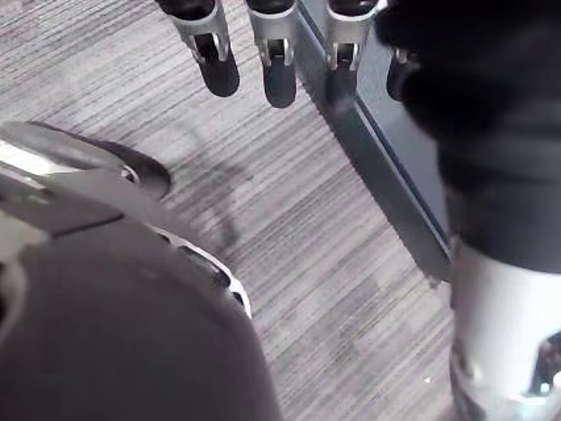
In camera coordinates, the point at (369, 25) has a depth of 13.3 centimetres.
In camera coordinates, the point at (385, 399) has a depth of 64.8 centimetres.
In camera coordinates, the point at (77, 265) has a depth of 13.4 centimetres.
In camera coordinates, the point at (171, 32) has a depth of 55.5 centimetres.
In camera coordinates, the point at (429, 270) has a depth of 61.5 centimetres.
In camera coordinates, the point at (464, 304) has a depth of 9.1 centimetres.
